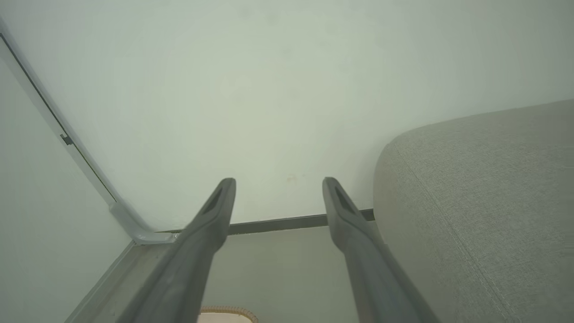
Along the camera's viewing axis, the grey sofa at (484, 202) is 25.3 centimetres out.
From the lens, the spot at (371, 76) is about 48.0 centimetres away.
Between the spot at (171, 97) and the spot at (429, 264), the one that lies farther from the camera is the spot at (171, 97).
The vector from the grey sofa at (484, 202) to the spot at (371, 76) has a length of 34.5 centimetres.
